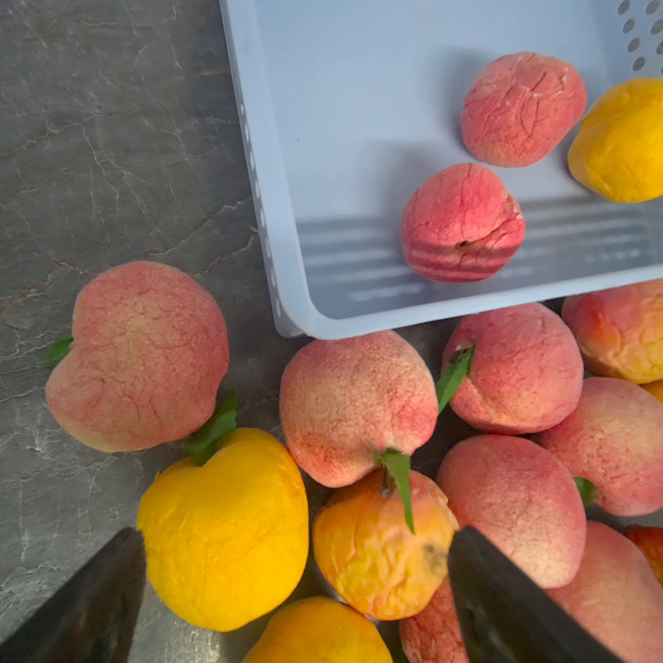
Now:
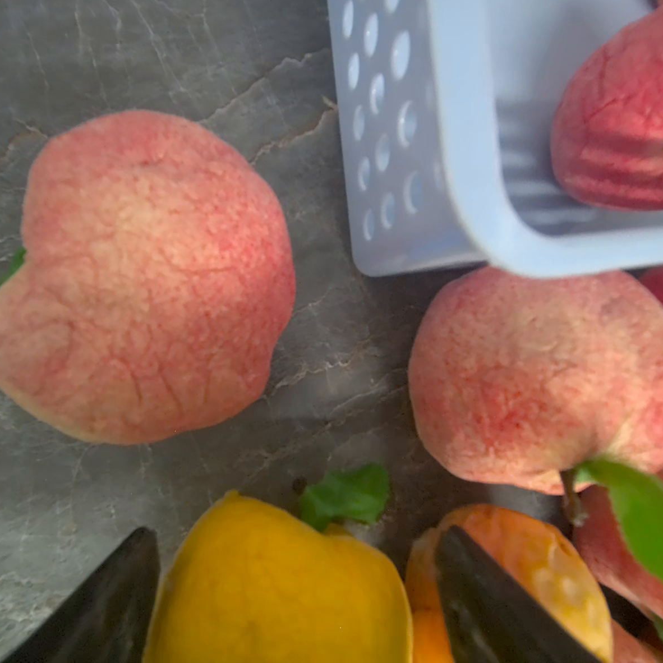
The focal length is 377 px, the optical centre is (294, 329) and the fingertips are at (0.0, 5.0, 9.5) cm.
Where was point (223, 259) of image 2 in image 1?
[182, 340]
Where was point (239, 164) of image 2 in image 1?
[190, 286]
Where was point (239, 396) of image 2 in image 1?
[195, 416]
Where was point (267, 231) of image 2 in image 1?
[207, 322]
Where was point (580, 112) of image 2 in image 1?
[407, 229]
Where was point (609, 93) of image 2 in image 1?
[417, 220]
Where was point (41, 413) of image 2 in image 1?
[83, 432]
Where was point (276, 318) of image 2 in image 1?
[216, 369]
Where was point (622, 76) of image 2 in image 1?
[422, 211]
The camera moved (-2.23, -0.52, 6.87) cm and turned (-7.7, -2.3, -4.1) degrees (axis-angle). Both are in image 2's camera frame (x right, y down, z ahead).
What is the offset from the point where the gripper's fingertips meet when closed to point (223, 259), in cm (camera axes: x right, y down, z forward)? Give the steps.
In image 1: (182, 340)
Lens distortion: small
Without the rotation = (182, 340) rotated by (7.7, 2.3, 4.1) degrees = (199, 282)
Parallax in x = 199 − 223 = -24 px
Pixels from centre = 199 − 294 = -95 px
Depth = (focal length × move right − pixels from centre × move ahead) ÷ parallax = (377 × (-2.23) − (-95) × 6.87) ÷ (-24) = (-840.71 − (-652.65)) ÷ (-24) = -188.06 ÷ (-24) = 7.8 cm
Right of the camera = (x − centre x) × depth ÷ focal length = (223 − 294) × 7.8 ÷ 377 = -1.5 cm
Down from the camera = (y − centre y) × depth ÷ focal length = (259 − 329) × 7.8 ÷ 377 = -1.4 cm
From the fingertips = (right, down, depth) − fingertips = (-1.5, -1.4, 7.8) − (0.0, 5.0, 9.5) = (-1.5, -6.4, -1.7) cm
Would the fingertips close on that exact spot? no
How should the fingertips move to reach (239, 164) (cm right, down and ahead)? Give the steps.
In image 1: (190, 286)
Lens distortion: small
Without the rotation = (190, 286) rotated by (7.7, 2.3, 4.1) degrees = (209, 227)
Parallax in y = 227 − 164 = 63 px
Pixels from centre = 227 − 329 = -102 px
Depth = (focal length × move down − pixels from centre × move ahead) ÷ parallax = (377 × (-0.52) − (-102) × 6.87) ÷ 63 = (-196.04 − (-700.74)) ÷ 63 = 504.7 ÷ 63 = 8.0 cm
Right of the camera ≈ -1.2 cm
Down from the camera ≈ -3.3 cm
From the fingertips = (right, down, depth) − fingertips = (-1.2, -3.3, 8.0) − (0.0, 5.0, 9.5) = (-1.2, -8.3, -1.5) cm
Would the fingertips close on that exact spot? no
